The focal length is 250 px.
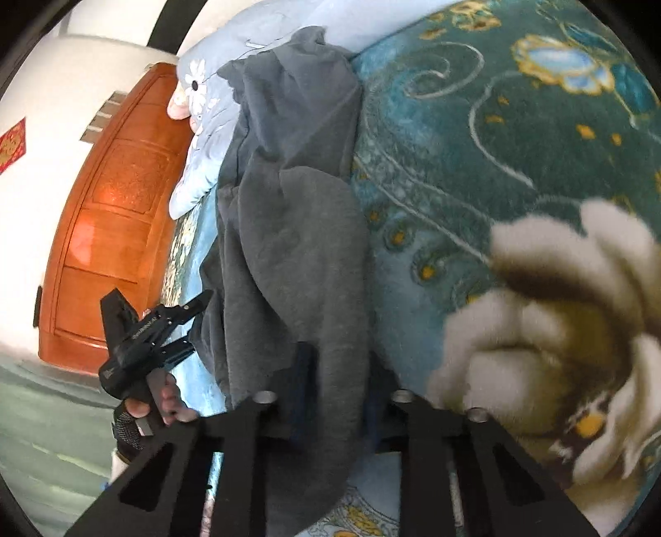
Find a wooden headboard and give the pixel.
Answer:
[112,215]

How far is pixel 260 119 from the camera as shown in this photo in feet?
0.782

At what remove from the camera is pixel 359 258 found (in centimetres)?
13.5

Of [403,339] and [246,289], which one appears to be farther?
[246,289]

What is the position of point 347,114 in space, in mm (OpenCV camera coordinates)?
(15, -146, 185)

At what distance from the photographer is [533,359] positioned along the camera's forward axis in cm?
7.0

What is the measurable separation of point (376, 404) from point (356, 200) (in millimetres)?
133

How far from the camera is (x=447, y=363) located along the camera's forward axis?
0.322ft

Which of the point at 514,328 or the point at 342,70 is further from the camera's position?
the point at 342,70

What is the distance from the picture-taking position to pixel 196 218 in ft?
2.151

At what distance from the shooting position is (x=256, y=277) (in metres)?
0.165

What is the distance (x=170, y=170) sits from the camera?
3.097 ft

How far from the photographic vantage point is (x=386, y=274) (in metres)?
0.136

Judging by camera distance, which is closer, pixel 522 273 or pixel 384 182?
pixel 522 273

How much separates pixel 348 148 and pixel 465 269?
5.47 inches

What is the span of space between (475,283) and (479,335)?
0.023m

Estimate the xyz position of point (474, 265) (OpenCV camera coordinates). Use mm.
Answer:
(64, -7, 100)

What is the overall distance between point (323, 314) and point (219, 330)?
15.5 centimetres
